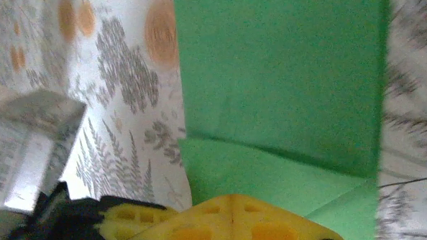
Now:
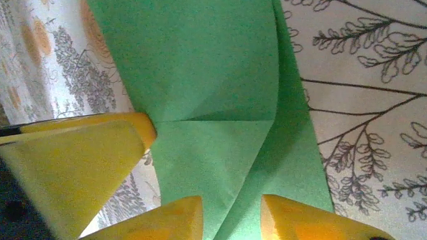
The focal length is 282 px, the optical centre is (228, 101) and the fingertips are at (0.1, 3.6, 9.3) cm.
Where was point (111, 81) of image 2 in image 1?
[159, 83]
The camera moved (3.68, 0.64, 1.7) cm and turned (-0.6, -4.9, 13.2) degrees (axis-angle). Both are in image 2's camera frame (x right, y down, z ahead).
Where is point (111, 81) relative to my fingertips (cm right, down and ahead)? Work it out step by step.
Same point in image 1: (159, 83)
Lens distortion: small
With the camera's turn undone = (159, 83) rotated by (0.6, 4.9, -13.2) degrees = (181, 94)
Shift in x = 181 − 111 = 70 px
Pixels from centre = 181 − 228 = -47 px
Depth = (focal length × move right − pixels from centre × move ahead) ÷ shift = (282 × 3.68 − (-47) × 1.7) ÷ 70 = (1037.76 − (-79.9)) ÷ 70 = 1117.66 ÷ 70 = 16.0 cm
Right of the camera = (x − centre x) × depth ÷ focal length = (111 − 228) × 16.0 ÷ 282 = -6.6 cm
Down from the camera = (y − centre y) × depth ÷ focal length = (81 − 101) × 16.0 ÷ 282 = -1.1 cm
Offset = (right, down, depth) − fingertips = (-6.6, -1.1, 16.0) − (0.1, 3.6, 9.3) = (-6.7, -4.7, 6.7) cm
Between the fingers? no
